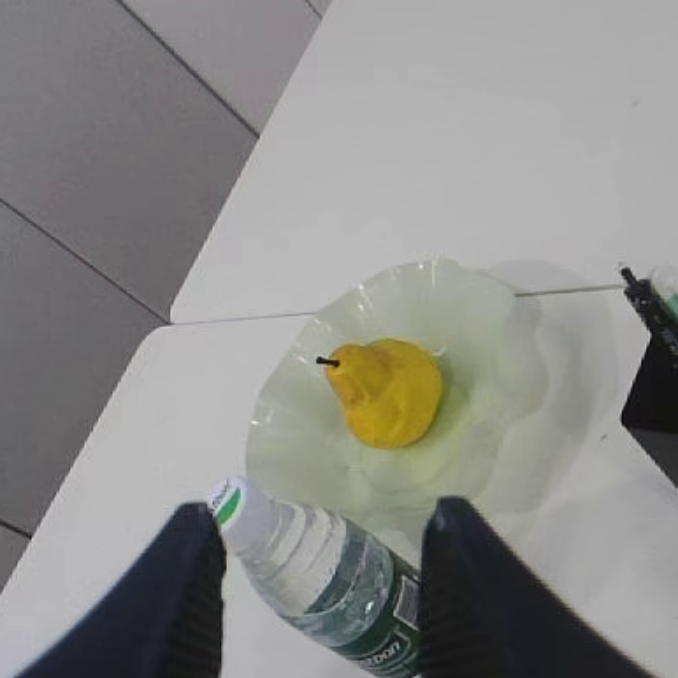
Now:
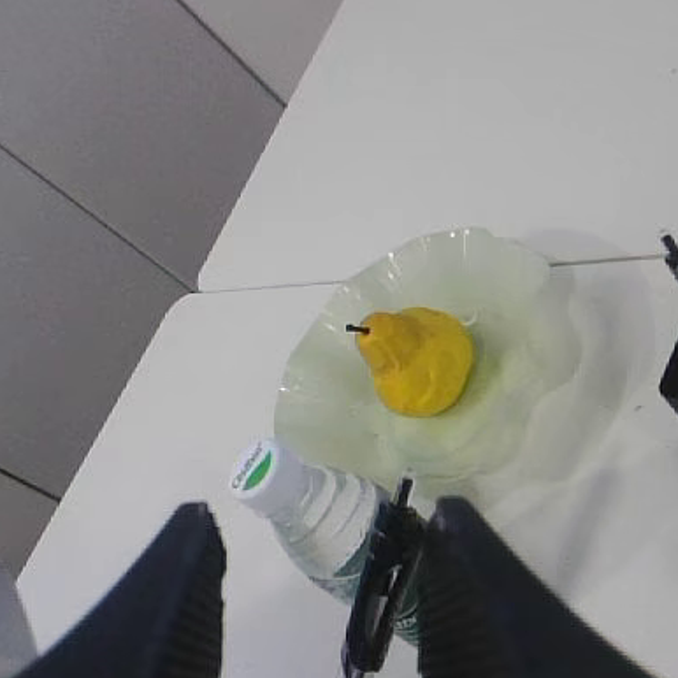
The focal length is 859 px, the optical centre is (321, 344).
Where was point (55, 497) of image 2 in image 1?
[26, 534]
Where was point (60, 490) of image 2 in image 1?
[31, 527]
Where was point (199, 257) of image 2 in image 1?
[172, 287]
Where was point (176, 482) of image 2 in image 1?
[148, 516]
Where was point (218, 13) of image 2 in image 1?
[190, 46]
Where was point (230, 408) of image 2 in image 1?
[203, 441]
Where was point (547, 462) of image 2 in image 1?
[516, 492]
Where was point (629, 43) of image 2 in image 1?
[590, 77]
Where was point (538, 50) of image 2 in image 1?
[502, 84]
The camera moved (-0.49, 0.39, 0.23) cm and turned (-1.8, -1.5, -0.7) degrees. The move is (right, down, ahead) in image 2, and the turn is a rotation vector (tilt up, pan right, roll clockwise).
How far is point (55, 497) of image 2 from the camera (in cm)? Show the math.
Same point in image 1: (26, 534)
Lens distortion: small
With the camera's turn undone = (26, 534) rotated by (1.8, 1.5, 0.7) degrees = (51, 501)
Shift in x = 51 − 55 = -4 px, too small to triangulate
Depth by eye ≈ 135.8 cm
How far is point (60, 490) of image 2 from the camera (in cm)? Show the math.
Same point in image 1: (31, 527)
Lens distortion: small
With the camera's turn undone = (31, 527) rotated by (1.8, 1.5, 0.7) degrees = (55, 494)
Shift in x = 55 − 60 = -5 px, too small to triangulate
Depth by eye ≈ 136.3 cm
